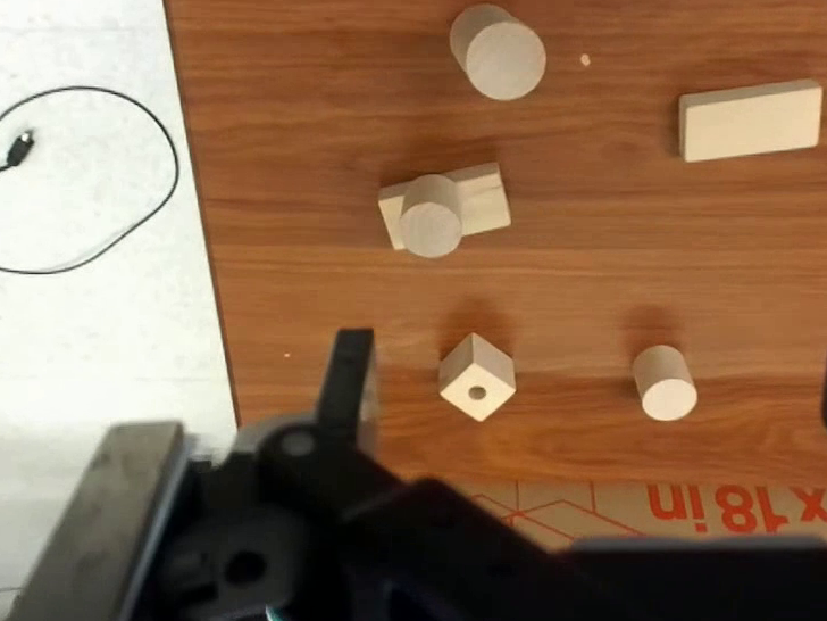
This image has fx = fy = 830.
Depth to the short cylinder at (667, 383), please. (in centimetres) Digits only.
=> 44.0
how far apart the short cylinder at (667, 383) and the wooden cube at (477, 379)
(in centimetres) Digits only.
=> 10.0
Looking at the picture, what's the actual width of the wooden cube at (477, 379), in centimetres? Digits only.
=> 4.0
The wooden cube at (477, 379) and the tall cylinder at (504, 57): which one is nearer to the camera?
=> tall cylinder
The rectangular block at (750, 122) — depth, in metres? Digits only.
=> 0.384
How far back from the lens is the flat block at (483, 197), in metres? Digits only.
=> 0.403
